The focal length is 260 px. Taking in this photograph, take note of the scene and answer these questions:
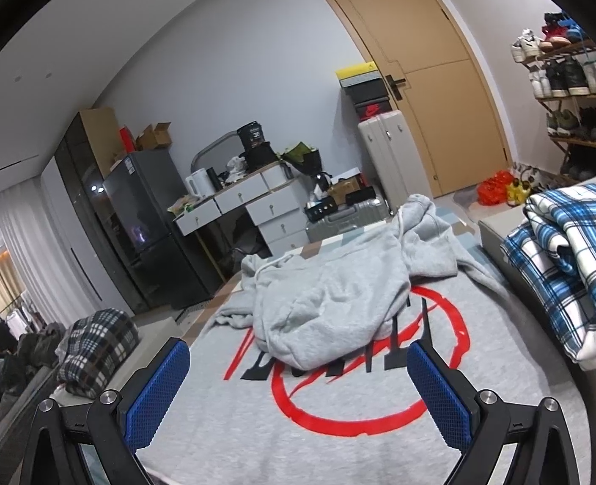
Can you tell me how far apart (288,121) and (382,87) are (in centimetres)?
76.9

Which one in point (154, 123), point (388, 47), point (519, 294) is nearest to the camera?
point (519, 294)

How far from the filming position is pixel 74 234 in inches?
84.31

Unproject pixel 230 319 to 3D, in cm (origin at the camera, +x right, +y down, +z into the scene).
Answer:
(-14.3, 16.2, 52.7)

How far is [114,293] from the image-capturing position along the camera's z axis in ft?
7.96

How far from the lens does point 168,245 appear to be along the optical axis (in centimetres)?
187.1

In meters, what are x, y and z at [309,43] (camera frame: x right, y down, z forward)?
(0.083, -1.512, 1.563)

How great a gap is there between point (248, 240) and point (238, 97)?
114.2cm

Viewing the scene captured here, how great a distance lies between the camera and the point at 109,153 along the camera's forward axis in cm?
190.6

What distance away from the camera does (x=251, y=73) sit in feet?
5.66

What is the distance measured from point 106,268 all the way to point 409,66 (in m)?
3.40

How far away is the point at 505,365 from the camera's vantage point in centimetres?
18.1

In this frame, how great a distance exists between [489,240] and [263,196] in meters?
1.40

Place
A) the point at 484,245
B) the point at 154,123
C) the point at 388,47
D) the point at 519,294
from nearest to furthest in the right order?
1. the point at 519,294
2. the point at 484,245
3. the point at 388,47
4. the point at 154,123

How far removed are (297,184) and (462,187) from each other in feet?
4.36

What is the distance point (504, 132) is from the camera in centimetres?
150.0

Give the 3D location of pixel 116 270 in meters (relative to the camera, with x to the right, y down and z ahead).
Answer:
(-1.935, 0.256, 2.297)

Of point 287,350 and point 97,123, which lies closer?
point 287,350

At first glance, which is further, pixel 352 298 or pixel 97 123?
pixel 97 123

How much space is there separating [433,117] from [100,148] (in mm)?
2855

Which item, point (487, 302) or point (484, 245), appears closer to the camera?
point (487, 302)

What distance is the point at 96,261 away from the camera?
91.40 inches

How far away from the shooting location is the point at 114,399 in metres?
0.06
